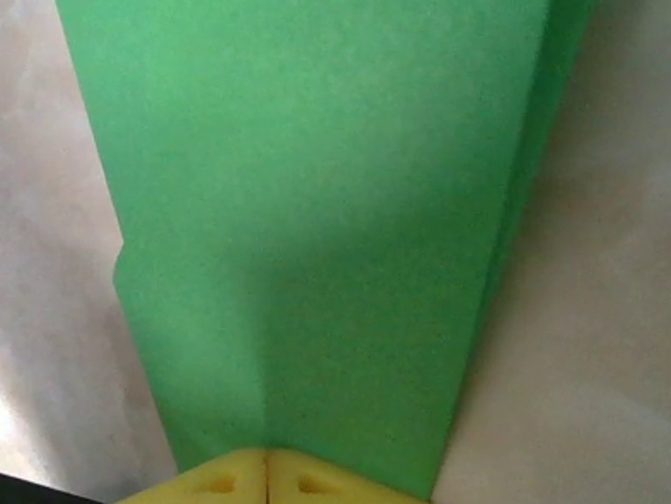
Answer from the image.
Operator: Not the pixel distance, the real one: how far is point (480, 385) from point (137, 84)? (Unit: m) Leave out the unit.
Robot: 0.053
Operator: Please give distance of point (663, 105) from point (253, 359). (Unit: m) Leave out the unit.
Robot: 0.056
Operator: So how far away from us is point (480, 385) in this picture? (Unit: m) Leave out the unit.
Robot: 0.066
Operator: Depth difference? point (137, 84) vs. point (663, 105). (Unit: m) Leave out the unit.
Robot: 0.034
Operator: What depth does the camera see point (120, 137) at? (Unit: m) Leave out the unit.
Robot: 0.088
Operator: Report the depth value at point (45, 262). (Unit: m) Leave out the unit.
Robot: 0.128
Operator: Point (253, 359) is how far from the camera? (Unit: m) Leave out the unit.
Robot: 0.086
